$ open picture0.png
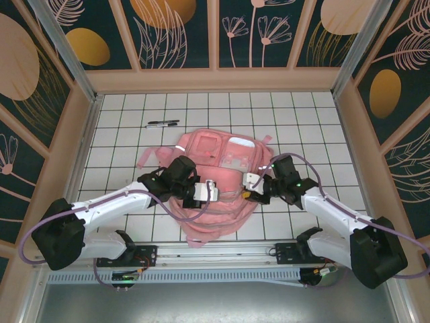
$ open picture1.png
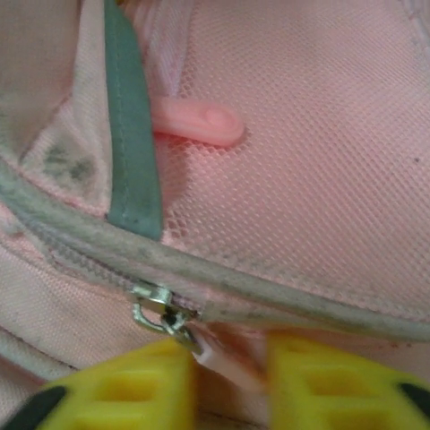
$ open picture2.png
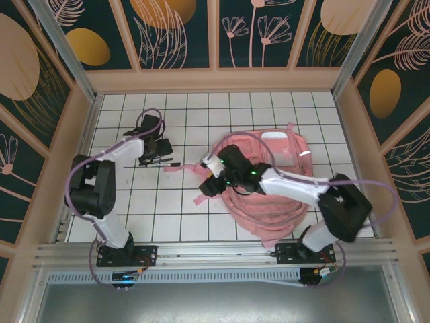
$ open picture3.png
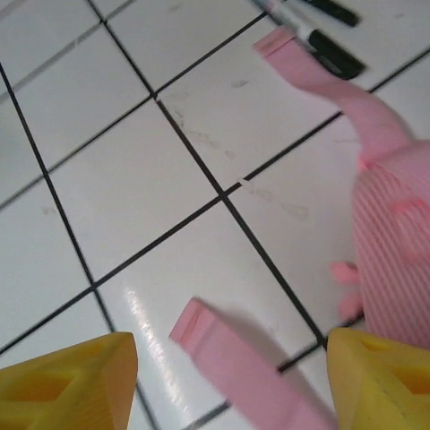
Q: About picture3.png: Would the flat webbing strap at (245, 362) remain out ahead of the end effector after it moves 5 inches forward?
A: no
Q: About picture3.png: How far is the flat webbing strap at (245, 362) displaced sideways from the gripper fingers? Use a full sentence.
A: I need to move sideways to line up with the flat webbing strap at (245, 362), and the move is 0.4 inches to the right.
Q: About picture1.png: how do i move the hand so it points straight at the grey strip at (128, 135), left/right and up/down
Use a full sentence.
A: Depth aside, aligning with the grey strip at (128, 135) needs a move of 0.9 inches to the left and 2.1 inches up.
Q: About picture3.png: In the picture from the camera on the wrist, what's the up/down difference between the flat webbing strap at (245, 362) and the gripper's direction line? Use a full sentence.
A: In the gripper's frame, the flat webbing strap at (245, 362)'s up/down displacement from the approach line is 3.0 inches down.
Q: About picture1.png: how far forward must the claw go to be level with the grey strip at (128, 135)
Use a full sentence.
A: Looking down the gripper's axis, the fingertips are behind the grey strip at (128, 135) by 0.4 inches.
